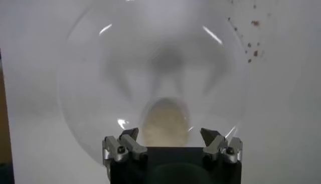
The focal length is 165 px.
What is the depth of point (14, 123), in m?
0.28
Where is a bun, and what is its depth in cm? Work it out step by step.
Location: (165, 125)
Opposite edges: (143, 122), (188, 122)
Size in pixels = 188 - 143 = 45 px
True size ~ 8.0 cm
Depth = focal length * true size / size in pixels = 165 * 8.0 / 45 = 29.3 cm
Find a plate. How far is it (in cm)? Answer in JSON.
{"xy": [100, 90], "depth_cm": 28.1}
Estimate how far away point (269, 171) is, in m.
0.32
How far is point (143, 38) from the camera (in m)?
0.28
